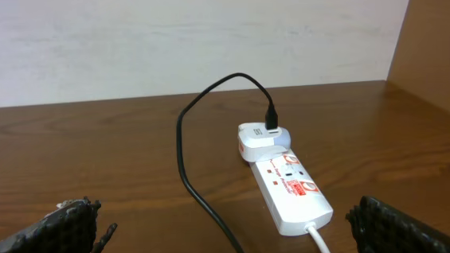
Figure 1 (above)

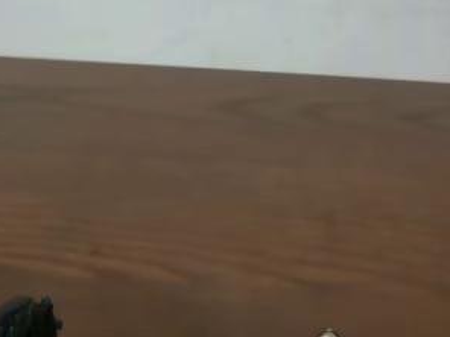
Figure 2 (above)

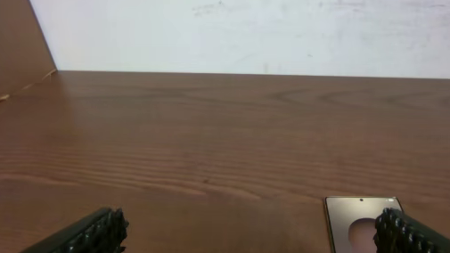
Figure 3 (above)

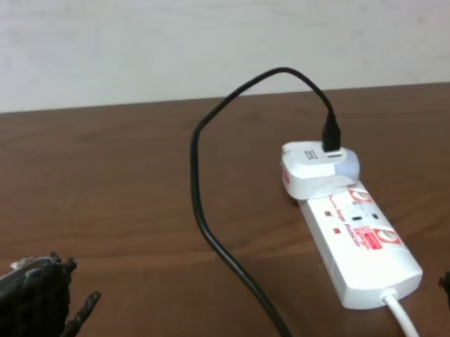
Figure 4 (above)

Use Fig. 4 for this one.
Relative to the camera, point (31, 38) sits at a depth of 0.547 metres.
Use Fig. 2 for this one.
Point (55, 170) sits 0.427 metres from the camera.
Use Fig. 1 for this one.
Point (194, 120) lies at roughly 0.504 metres from the camera.
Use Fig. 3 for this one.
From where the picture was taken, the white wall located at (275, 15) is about 0.548 metres away.
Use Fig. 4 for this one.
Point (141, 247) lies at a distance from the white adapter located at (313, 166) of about 0.168 metres.
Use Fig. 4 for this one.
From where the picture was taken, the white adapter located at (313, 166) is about 0.339 metres away.
